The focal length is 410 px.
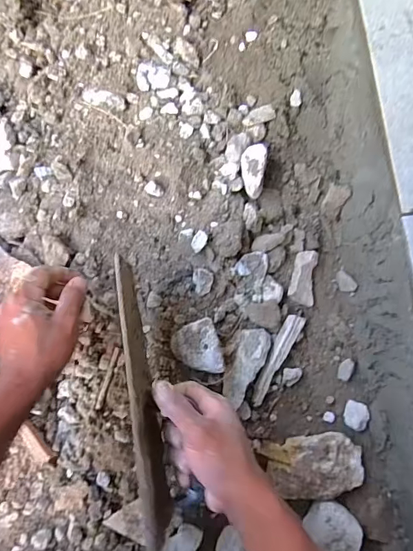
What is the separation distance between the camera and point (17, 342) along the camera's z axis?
0.39m

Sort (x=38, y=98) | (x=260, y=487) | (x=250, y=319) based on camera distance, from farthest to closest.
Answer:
(x=38, y=98) > (x=250, y=319) > (x=260, y=487)

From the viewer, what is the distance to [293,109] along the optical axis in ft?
2.05

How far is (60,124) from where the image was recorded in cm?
59.4

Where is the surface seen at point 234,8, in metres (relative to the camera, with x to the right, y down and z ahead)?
(0.046, -0.436, 0.672)

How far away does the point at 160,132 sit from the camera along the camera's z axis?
23.20 inches

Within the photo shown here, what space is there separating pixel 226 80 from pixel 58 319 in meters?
0.44

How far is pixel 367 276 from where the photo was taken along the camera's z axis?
0.57 m

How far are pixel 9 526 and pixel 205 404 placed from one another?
301mm

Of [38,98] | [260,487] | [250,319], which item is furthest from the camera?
[38,98]

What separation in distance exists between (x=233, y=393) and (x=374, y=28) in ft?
1.89

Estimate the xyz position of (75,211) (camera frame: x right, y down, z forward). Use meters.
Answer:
(-0.174, -0.085, 0.545)

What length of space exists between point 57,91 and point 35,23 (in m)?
0.13

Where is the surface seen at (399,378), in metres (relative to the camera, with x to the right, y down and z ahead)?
(0.247, 0.132, 0.526)

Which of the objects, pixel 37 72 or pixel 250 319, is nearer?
pixel 250 319

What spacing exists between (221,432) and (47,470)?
10.60 inches

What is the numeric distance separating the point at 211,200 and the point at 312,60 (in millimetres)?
295

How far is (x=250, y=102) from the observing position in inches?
24.94

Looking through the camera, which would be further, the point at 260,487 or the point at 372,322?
the point at 372,322

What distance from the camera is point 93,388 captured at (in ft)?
1.69

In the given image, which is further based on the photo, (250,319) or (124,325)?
(250,319)

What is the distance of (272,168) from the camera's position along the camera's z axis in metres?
0.62

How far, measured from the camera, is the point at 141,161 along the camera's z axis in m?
0.58
